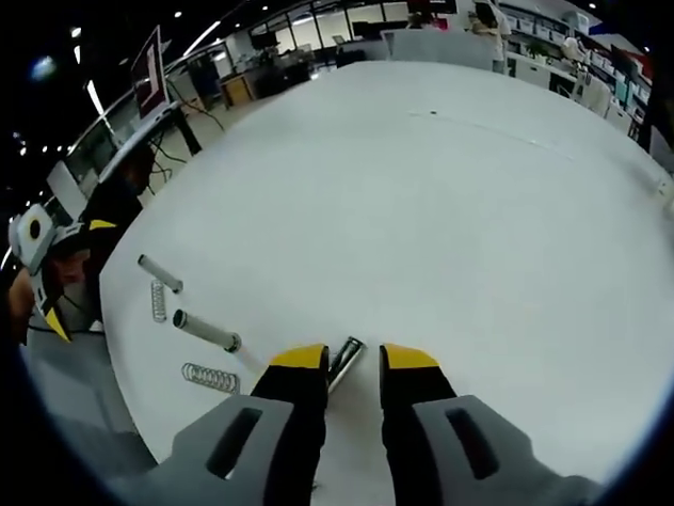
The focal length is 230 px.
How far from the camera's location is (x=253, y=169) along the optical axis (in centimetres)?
29.1

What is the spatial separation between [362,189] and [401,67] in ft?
2.23

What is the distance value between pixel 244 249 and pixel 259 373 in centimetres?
11.4

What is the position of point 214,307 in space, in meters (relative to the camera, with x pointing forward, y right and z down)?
(0.171, -0.105, 0.047)

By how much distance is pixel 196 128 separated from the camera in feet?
10.12

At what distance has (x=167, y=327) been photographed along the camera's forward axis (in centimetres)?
17.0

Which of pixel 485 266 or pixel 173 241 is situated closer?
pixel 485 266

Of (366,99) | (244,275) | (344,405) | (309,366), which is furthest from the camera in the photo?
(366,99)

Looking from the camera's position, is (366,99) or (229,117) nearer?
(366,99)

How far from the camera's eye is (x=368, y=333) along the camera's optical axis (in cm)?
13.3

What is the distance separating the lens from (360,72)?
0.57m

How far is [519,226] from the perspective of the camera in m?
0.14

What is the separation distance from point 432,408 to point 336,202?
18.3 centimetres

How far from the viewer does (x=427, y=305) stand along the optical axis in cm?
13.4

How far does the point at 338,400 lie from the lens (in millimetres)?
113

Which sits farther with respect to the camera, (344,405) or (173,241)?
(173,241)

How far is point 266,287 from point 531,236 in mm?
224

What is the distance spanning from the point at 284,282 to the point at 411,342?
0.333ft

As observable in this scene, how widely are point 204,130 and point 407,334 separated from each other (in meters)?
4.14

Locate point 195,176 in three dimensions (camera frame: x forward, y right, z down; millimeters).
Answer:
(349, -268, -141)

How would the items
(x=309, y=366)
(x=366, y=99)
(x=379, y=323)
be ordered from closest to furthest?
(x=309, y=366) → (x=379, y=323) → (x=366, y=99)

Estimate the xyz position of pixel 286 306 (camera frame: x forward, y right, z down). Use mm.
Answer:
(157, -37, 39)

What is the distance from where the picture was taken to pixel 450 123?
25.9 cm
